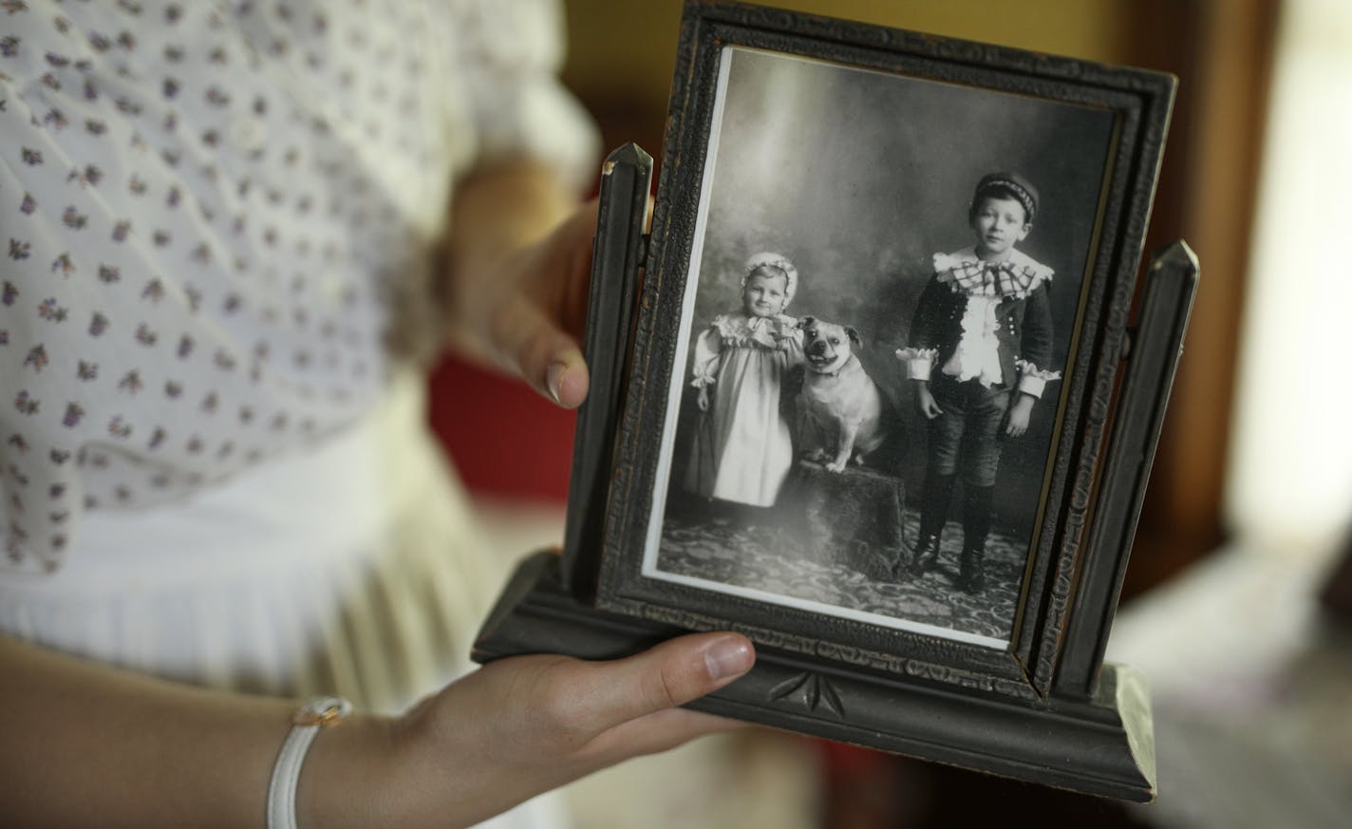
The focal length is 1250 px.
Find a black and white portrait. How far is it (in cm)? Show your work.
Position in the image: (873, 344)
Edges: (829, 612), (922, 80)
Apparent size = √((922 − 829)² + (612 − 80)²) = 540 px
True size ≈ 16.8 cm
Depth = focal length × true size ÷ apparent size = 1250 × 16.8 ÷ 540 = 38.9 cm
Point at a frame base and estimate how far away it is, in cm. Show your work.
Position in the image: (877, 699)
Edges: (488, 618), (1154, 764)
Apparent size = √((1154 − 488)² + (764 − 618)²) = 682 px
True size ≈ 22.2 cm
Depth = focal length × true size ÷ apparent size = 1250 × 22.2 ÷ 682 = 40.7 cm
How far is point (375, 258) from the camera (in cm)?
55.5
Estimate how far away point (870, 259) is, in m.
0.38
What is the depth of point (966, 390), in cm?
38.6
